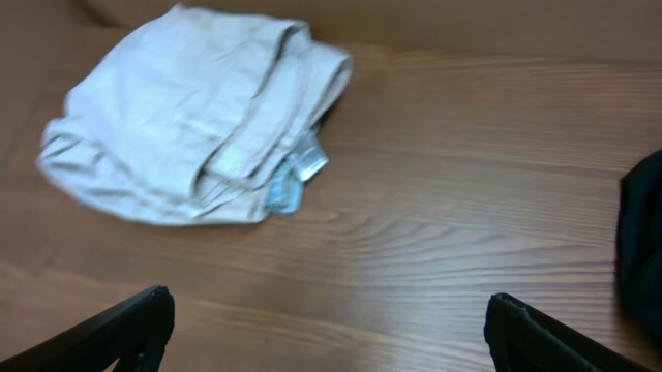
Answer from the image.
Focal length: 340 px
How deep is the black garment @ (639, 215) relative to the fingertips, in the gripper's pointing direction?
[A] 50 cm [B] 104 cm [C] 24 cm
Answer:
C
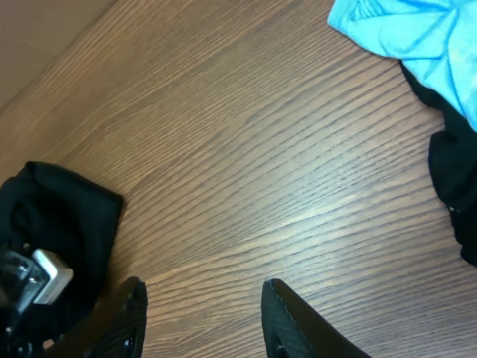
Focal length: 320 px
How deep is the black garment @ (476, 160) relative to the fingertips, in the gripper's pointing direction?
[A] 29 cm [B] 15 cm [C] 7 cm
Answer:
B
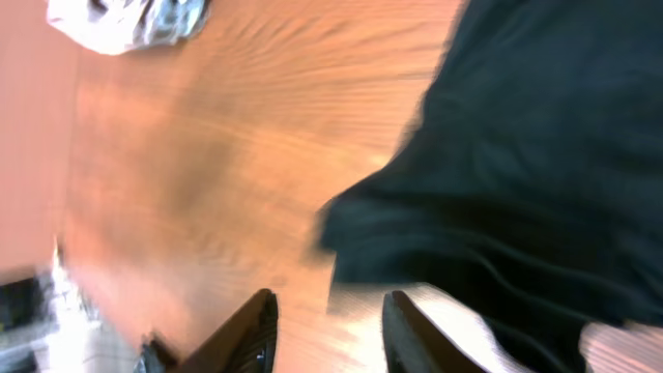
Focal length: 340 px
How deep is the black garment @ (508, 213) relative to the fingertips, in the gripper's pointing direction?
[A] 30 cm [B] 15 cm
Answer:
B
